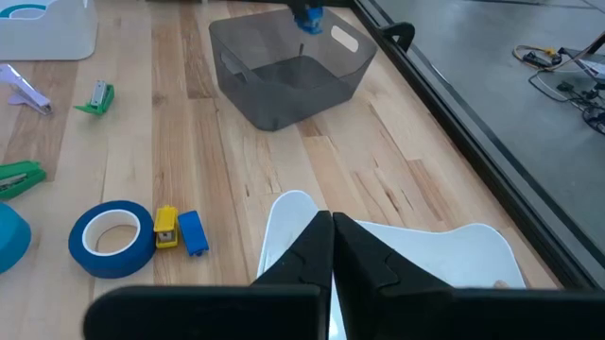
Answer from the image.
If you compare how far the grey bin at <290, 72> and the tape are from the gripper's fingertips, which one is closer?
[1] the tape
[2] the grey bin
[1]
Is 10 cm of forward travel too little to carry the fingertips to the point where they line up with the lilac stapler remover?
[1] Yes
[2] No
[1]
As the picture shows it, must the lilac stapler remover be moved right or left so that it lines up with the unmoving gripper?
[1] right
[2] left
[1]
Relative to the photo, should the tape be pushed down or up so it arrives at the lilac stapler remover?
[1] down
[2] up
[2]
